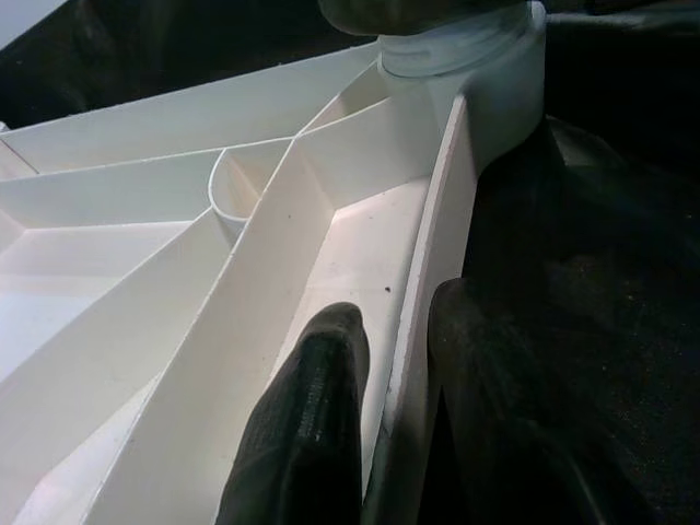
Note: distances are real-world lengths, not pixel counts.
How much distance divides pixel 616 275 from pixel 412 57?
4.30 inches

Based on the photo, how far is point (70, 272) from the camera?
25.5 cm

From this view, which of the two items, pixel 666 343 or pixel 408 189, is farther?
pixel 408 189

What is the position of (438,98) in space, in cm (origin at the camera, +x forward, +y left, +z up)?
(17.4, -3.2, 6.4)

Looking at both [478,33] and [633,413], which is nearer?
[633,413]

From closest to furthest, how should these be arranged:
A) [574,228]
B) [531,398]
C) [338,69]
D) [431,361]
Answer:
[531,398] < [431,361] < [574,228] < [338,69]

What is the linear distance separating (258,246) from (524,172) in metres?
0.10

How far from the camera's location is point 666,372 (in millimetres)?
108

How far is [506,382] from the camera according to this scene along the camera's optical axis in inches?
2.50

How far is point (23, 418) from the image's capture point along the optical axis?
14.5cm

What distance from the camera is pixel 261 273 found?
154 mm

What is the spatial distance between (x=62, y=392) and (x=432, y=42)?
0.18 metres

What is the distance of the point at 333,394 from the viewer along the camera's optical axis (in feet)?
0.22

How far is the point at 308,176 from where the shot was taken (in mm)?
189

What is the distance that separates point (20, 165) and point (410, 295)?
0.37 metres

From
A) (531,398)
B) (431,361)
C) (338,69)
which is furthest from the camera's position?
(338,69)

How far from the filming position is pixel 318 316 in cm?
9.3

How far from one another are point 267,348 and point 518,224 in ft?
0.32

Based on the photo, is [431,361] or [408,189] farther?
[408,189]

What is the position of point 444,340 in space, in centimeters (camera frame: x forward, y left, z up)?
(8.1, -1.6, -1.4)

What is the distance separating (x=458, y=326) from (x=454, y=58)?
0.12 metres

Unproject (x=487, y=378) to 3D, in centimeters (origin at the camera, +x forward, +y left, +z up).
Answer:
(6.6, -2.0, -1.7)

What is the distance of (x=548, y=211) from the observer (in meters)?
0.16
